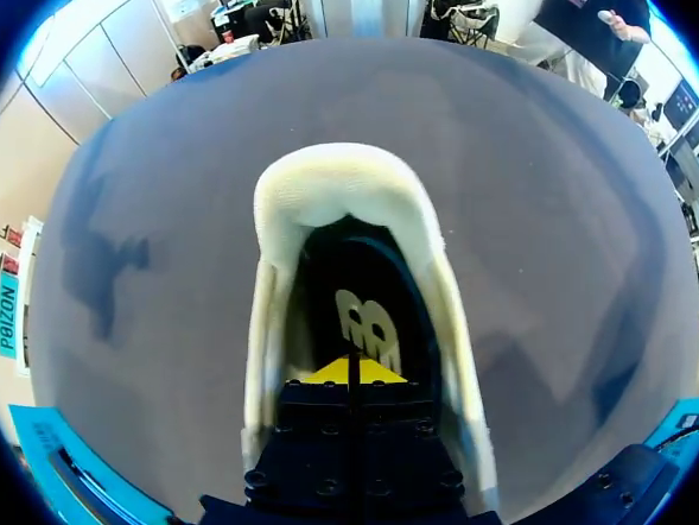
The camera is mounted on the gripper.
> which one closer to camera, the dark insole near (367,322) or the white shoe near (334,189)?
The white shoe
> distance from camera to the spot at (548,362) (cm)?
13.5 cm
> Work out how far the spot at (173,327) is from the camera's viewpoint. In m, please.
0.165 m
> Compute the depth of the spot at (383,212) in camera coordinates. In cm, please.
5.9 cm
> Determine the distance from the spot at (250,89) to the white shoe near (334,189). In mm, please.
305 mm
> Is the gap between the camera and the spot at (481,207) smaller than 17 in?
Yes
